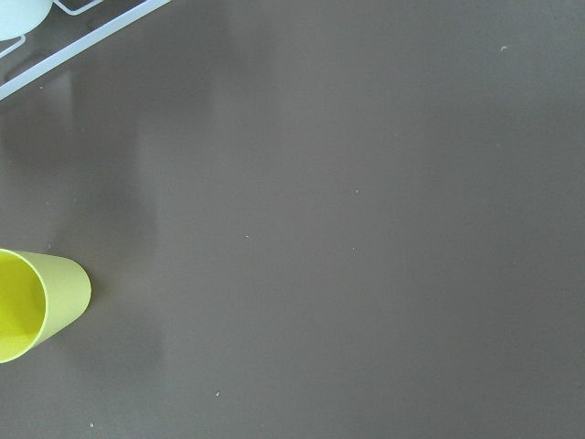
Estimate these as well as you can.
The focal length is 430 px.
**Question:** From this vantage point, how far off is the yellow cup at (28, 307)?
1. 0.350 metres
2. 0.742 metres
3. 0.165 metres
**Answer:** 1. 0.350 metres

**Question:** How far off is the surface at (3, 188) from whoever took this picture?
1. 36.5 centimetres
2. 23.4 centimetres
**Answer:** 1. 36.5 centimetres

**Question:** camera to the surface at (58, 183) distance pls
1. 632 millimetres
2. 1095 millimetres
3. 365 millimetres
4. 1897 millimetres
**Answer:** 3. 365 millimetres

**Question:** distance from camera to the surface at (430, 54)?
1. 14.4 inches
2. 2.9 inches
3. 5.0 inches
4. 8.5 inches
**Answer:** 1. 14.4 inches

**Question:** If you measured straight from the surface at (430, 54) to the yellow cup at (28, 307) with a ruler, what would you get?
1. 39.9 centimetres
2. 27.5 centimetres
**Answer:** 1. 39.9 centimetres

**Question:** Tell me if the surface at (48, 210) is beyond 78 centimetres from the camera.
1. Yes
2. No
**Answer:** 2. No

